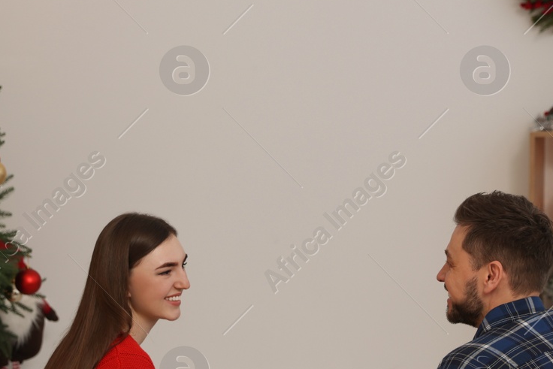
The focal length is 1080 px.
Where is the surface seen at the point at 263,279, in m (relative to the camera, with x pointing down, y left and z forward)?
(0.39, 0.05, 4.40)

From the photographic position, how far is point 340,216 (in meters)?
4.40

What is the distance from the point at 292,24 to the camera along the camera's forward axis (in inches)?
172

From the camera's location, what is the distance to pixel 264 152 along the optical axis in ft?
14.4

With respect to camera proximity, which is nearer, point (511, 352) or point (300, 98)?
point (511, 352)

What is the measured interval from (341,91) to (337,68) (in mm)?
92

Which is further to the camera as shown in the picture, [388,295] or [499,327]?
[388,295]

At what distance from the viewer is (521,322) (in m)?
1.70

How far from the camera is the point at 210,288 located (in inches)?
173

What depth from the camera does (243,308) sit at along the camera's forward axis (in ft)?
14.4

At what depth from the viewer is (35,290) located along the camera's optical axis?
348 cm

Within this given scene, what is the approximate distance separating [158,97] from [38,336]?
1.12 metres

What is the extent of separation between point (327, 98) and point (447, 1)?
2.03ft

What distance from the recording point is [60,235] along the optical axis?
4.42m

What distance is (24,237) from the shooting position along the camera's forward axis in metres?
4.41

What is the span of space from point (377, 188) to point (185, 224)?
799 millimetres

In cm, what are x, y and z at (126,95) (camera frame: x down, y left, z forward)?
(-36, 60, 439)

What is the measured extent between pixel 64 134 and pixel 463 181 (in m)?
1.63

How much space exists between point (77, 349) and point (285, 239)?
2282 millimetres

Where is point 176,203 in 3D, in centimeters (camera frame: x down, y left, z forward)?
(8, 41, 441)

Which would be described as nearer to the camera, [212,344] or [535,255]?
[535,255]
